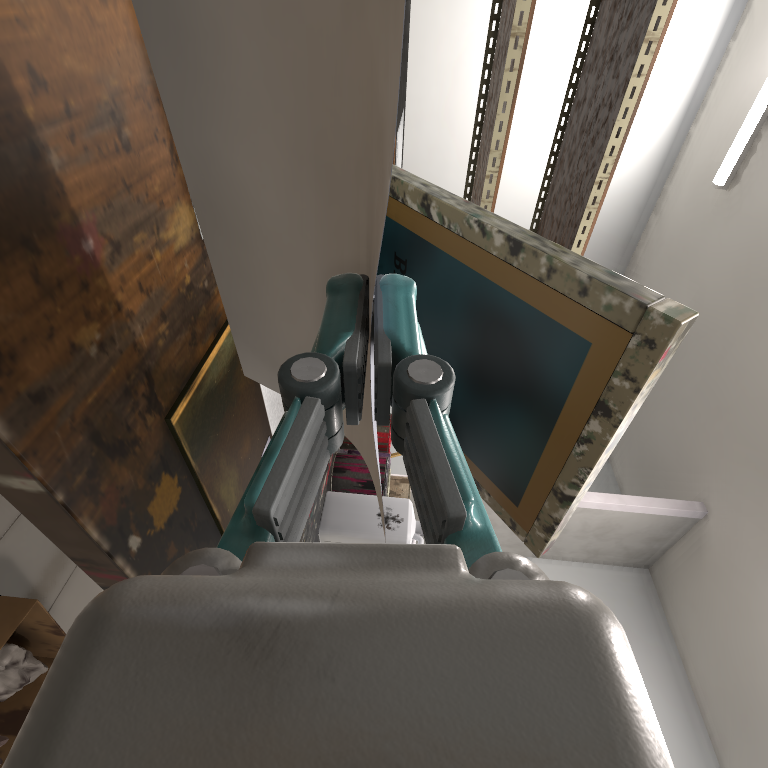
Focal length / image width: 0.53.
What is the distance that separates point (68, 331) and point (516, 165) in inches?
136.50

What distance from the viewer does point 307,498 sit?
9.6 cm

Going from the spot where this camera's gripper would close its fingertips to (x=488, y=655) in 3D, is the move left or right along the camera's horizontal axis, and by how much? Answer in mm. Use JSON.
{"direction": "right", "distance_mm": 16}

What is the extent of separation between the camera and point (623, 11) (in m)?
1.355

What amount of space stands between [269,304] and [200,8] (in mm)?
113

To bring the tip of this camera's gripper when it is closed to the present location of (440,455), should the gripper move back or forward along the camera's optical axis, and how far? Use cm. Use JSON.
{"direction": "back", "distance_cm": 5.0}

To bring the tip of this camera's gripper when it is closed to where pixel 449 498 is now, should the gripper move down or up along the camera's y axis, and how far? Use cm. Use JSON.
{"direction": "down", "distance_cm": 3.8}

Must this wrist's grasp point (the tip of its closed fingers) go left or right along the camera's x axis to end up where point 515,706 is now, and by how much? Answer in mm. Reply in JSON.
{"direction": "right", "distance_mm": 18}

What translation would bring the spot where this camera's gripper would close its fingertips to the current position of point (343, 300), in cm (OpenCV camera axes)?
(-0.8, -0.7, -1.1)

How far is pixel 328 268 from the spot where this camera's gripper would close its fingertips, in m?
0.051

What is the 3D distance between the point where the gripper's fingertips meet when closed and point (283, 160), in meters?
0.076

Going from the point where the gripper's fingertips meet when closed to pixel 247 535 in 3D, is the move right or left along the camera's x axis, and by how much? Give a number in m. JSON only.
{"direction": "left", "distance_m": 0.021}

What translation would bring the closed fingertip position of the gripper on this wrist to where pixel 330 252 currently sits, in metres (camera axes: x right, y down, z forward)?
(-0.017, -0.034, 0.031)

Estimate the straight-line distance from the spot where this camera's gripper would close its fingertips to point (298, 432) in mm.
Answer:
55

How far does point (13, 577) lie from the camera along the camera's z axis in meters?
1.073

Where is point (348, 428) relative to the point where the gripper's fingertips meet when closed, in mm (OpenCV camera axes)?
(-15, 42, 100)

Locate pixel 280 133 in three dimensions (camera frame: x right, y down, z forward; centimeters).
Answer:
(-3.6, -8.8, 15.0)

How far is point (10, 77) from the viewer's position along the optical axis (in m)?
0.164

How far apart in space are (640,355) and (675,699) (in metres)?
2.962

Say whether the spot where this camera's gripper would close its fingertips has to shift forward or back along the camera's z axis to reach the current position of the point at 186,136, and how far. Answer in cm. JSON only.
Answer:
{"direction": "forward", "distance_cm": 4.3}
